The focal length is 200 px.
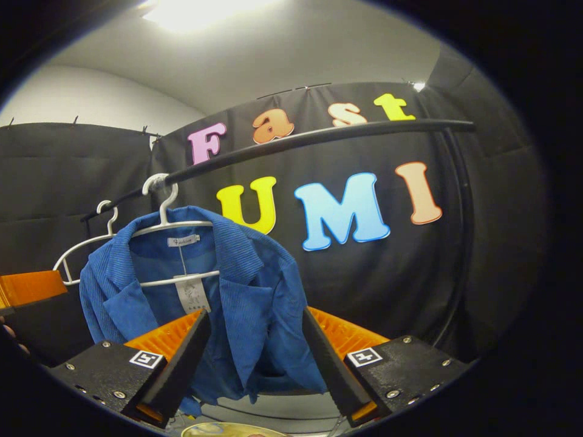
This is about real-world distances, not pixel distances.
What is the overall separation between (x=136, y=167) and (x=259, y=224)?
3.010ft

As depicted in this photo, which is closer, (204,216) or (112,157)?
(204,216)

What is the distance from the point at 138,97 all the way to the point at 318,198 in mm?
2440

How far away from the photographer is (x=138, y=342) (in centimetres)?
6.4

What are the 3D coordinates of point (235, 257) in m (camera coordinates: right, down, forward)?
(-0.077, 0.062, 0.261)

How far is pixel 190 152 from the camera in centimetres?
101.4

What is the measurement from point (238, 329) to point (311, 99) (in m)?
1.130

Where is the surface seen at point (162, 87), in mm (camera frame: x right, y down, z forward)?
(-1510, -1965, 1503)

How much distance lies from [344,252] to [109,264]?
0.763m

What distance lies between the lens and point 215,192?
3.126 ft

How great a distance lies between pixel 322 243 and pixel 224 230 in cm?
58.6

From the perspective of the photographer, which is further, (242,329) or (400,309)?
(400,309)

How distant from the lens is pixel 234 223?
286mm

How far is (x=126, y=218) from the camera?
805 millimetres

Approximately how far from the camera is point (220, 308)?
284 millimetres

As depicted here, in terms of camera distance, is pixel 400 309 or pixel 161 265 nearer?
pixel 161 265

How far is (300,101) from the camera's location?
0.883 meters

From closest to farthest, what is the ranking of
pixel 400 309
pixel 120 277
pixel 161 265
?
1. pixel 120 277
2. pixel 161 265
3. pixel 400 309

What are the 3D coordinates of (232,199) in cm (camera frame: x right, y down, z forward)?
(-28.6, -10.8, 92.1)

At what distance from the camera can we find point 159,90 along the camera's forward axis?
153.4cm

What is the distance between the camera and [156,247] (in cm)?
25.5

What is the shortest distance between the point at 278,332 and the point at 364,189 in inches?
26.61

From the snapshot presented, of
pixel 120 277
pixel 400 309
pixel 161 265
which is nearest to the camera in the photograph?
pixel 120 277
